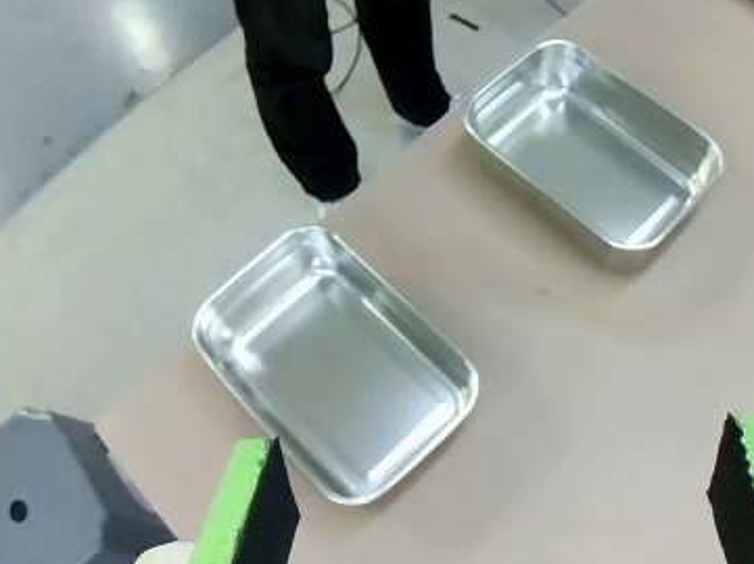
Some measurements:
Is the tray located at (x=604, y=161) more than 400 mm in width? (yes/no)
No
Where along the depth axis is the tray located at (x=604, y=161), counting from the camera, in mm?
About 603 mm
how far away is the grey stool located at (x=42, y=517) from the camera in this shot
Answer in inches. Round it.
About 37 in
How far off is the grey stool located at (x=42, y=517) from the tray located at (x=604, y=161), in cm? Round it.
About 90 cm
